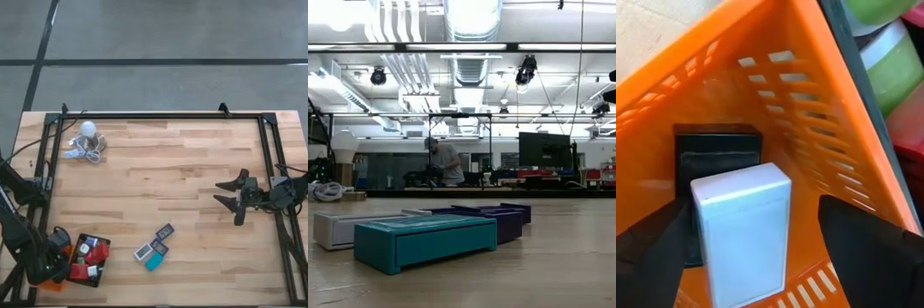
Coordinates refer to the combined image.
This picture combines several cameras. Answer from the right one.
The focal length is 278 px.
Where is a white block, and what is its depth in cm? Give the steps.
Location: (743, 226)
Opposite edges: (702, 244), (788, 229)
Apparent size = sqrt((788 - 702)**2 + (244 - 229)**2) = 87 px
Real size ~ 3.3 cm
Distance from the camera = focal length * real size / apparent size = 278 * 3.3 / 87 = 10.5 cm
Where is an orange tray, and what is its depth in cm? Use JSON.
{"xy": [627, 179], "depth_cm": 12.2}
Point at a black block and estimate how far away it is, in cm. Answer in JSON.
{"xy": [716, 154], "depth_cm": 10.5}
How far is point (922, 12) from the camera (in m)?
0.083
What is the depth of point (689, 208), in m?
0.098
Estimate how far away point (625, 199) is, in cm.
12.5
